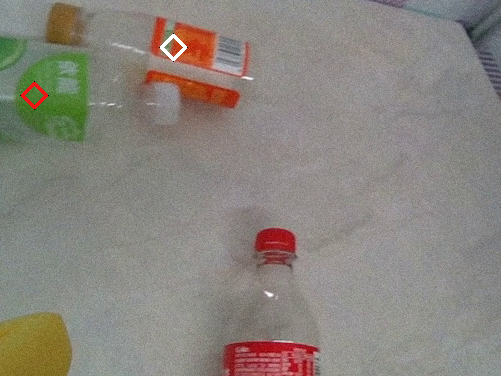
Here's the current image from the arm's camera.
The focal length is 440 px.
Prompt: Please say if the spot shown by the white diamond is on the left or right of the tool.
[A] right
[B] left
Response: B

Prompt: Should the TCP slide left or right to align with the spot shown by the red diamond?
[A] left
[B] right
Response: A

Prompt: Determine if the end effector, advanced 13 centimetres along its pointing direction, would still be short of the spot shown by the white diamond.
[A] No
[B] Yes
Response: B

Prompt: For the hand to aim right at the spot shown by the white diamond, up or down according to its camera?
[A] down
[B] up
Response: B

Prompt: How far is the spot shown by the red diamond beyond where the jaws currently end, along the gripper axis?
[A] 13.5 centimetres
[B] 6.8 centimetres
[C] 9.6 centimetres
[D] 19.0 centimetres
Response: D

